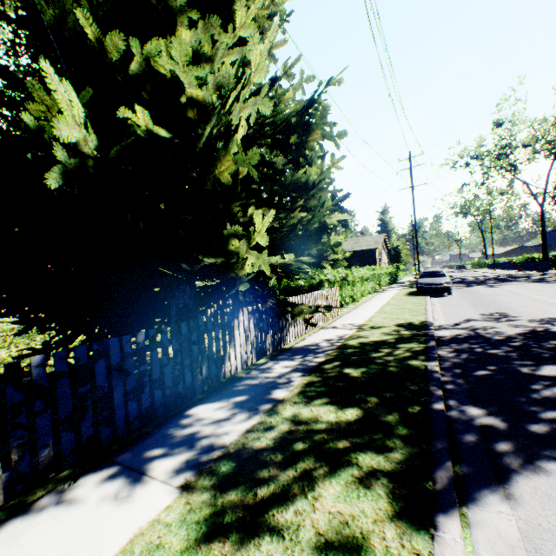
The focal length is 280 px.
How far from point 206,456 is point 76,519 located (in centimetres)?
110

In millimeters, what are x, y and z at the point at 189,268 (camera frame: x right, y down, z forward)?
(-1274, -144, 4016)

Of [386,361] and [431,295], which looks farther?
[431,295]

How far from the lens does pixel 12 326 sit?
64.0 ft

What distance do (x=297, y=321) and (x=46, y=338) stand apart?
37.5 ft

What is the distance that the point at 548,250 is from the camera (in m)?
79.9

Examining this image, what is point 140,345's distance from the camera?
12.4ft

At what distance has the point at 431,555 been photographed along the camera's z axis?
1.72 meters

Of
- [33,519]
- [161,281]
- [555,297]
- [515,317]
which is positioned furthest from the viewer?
[555,297]

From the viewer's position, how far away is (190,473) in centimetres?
265

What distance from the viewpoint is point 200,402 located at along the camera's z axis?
4.22 meters

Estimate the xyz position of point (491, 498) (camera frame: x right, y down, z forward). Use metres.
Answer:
(1.72, 1.77, 2.24)

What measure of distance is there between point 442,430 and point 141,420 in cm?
392

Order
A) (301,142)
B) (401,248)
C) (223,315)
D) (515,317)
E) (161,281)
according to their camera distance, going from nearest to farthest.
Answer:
(161,281) → (301,142) → (223,315) → (515,317) → (401,248)

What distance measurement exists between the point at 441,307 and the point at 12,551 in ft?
45.4

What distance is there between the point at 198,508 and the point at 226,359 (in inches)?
124

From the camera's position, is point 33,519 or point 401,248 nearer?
point 33,519

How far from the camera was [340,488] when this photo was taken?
2.31 meters

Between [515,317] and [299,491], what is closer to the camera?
[299,491]

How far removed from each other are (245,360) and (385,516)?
13.6 ft

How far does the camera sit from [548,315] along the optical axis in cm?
885

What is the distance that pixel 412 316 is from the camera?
33.1 feet

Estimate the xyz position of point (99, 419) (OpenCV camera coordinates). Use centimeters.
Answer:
(-209, 166, 326)
